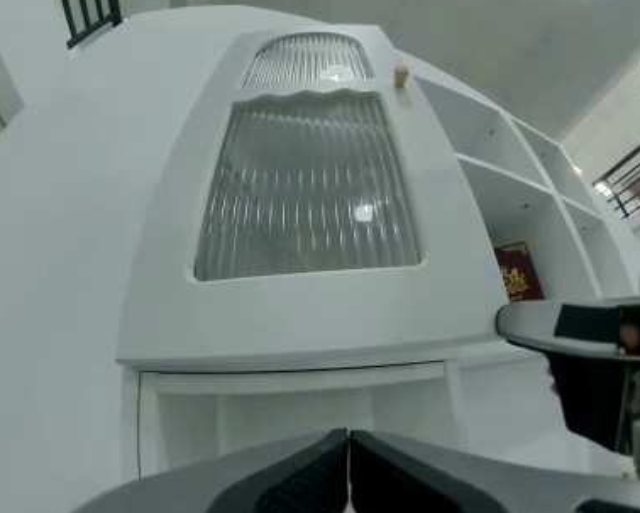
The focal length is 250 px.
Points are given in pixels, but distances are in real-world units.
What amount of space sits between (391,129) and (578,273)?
1.487 ft

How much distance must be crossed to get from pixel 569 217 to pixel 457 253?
0.48 m

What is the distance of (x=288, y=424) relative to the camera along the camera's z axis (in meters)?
0.34

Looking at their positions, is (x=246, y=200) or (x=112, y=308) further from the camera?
(x=112, y=308)

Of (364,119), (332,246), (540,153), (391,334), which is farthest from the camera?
(540,153)

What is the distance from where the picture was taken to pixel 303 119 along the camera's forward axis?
0.915 feet

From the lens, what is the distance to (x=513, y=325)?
127 millimetres

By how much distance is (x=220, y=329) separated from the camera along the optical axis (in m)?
0.17

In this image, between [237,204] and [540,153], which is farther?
[540,153]

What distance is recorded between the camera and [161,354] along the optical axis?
156 millimetres

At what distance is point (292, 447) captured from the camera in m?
0.08

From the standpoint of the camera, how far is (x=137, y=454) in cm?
13.0

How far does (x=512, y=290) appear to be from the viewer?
1.383 feet

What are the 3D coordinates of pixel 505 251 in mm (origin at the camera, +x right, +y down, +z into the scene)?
(383, -24, 458)

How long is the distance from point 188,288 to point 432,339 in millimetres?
176

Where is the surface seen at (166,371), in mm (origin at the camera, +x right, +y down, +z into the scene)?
(-116, 81, 164)

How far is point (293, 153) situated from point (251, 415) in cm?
35.9

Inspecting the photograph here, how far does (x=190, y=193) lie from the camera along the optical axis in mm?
228

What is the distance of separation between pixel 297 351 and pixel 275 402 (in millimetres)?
261

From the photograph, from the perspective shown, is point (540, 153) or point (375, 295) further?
point (540, 153)

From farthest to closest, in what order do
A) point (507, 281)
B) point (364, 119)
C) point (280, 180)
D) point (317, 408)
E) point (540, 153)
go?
point (540, 153) > point (507, 281) > point (317, 408) > point (364, 119) > point (280, 180)

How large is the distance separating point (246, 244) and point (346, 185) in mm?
100

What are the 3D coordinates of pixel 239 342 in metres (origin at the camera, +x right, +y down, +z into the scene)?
(-0.054, 0.056, 0.160)
